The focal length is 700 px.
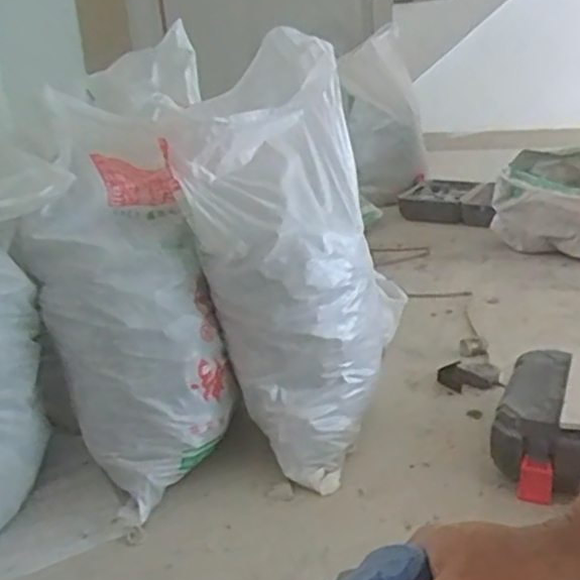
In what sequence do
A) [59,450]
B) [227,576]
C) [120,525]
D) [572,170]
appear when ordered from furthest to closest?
1. [572,170]
2. [59,450]
3. [120,525]
4. [227,576]

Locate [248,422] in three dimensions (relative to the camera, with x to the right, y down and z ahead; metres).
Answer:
(-0.072, 0.232, 1.221)

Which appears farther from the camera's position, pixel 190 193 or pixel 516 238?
pixel 516 238

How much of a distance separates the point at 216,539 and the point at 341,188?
63.3 cm

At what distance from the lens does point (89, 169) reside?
1.103 metres

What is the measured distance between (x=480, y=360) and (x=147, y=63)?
3.055 ft

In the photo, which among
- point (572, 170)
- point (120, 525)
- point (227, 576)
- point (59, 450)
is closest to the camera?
point (227, 576)

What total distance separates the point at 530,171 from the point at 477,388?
0.895 m

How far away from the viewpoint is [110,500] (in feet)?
3.766

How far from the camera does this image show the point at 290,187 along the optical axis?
3.625 feet

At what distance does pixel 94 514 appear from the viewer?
3.678ft

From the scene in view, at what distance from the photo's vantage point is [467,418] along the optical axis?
129.4 centimetres

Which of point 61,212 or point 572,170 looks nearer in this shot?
point 61,212

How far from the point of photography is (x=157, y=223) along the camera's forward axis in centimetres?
118.3

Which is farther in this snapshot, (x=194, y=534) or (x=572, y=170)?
(x=572, y=170)

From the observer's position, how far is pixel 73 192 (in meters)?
1.080

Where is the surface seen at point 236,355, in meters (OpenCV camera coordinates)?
(-0.091, 0.111, 1.183)

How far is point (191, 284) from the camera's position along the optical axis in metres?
1.160

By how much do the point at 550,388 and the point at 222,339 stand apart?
54.8cm

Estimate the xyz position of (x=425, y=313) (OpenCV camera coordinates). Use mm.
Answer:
(339, 58, 1749)

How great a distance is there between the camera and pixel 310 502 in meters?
1.108

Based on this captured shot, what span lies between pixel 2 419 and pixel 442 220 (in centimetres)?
164.3

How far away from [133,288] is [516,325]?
959 mm
